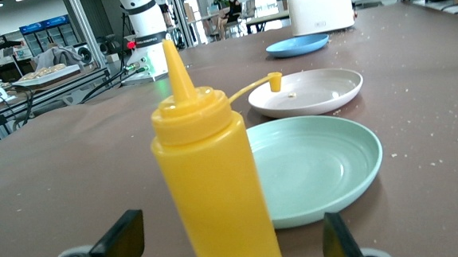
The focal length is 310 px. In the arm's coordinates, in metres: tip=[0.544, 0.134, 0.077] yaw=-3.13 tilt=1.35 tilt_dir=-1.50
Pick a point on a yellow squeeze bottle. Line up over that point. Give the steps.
Yellow squeeze bottle: pixel (201, 144)
Going straight down, the gripper lands at: (236, 218)
Gap right in the picture ≈ -0.002 m
Gap up in the picture ≈ -0.011 m, ignoring height (the point only appears above the landing spot because of the viewpoint)
Picture right, in the arm's axes = (cos(yaw), sin(yaw)) = (cos(-3.13), sin(-3.13)) = (-1.000, -0.012)
Picture up, in the arm's axes = (-sin(yaw), cos(yaw)) = (0.012, -1.000)
Move = gap right × picture right + gap up × picture up = -0.002 × (-1.000, -0.012) + (-0.011) × (0.012, -1.000) = (0.002, 0.011) m
New position = tip + move = (0.544, 0.134) + (0.002, 0.011) = (0.546, 0.145) m
Distance to move = √(0.002² + 0.011²) = 0.011 m
Lined up before moving (within 0.02 m)? 0.011 < 0.02, so yes
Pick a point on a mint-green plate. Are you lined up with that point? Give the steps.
Mint-green plate: pixel (317, 162)
Going straight down, the gripper lands at: (236, 218)
Gap right in the picture ≈ 0.062 m
Gap up in the picture ≈ 0.167 m
Picture right, in the arm's axes = (cos(yaw), sin(yaw)) = (cos(-3.13), sin(-3.13)) = (-1.000, -0.012)
Picture up, in the arm's axes = (-sin(yaw), cos(yaw)) = (0.012, -1.000)
Move = gap right × picture right + gap up × picture up = 0.062 × (-1.000, -0.012) + 0.167 × (0.012, -1.000) = (-0.060, -0.168) m
New position = tip + move = (0.544, 0.134) + (-0.060, -0.168) = (0.484, -0.034) m
Distance to move = √((-0.060)² + (-0.168)²) = 0.178 m
Lined up (within 0.02 m)? 0.178 ≥ 0.02, so no
